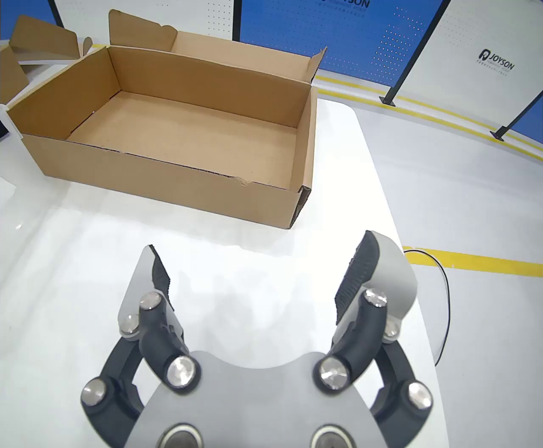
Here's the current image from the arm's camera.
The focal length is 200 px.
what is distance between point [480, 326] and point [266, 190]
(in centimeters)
They're about 121.3 centimeters apart.
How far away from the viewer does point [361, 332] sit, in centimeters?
It's about 6.8 centimeters away.
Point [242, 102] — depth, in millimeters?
It's 320 millimeters away.
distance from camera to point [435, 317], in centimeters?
It's about 82.5 centimeters away.
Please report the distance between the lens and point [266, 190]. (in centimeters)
Looks like 18.9 centimeters.
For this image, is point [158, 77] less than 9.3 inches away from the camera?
No.
